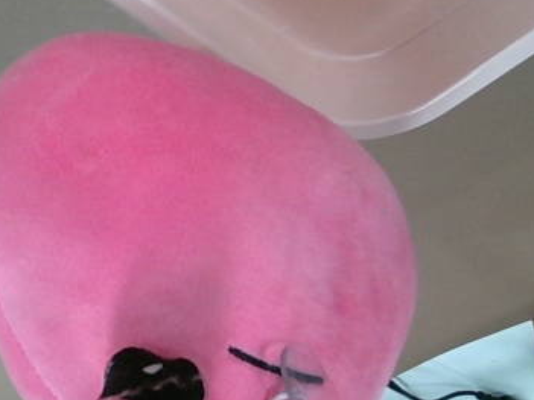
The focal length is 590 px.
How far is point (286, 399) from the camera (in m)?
0.17
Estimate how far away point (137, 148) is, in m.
0.20
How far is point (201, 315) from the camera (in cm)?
17.5
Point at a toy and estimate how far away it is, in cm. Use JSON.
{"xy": [187, 233], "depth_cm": 18.5}
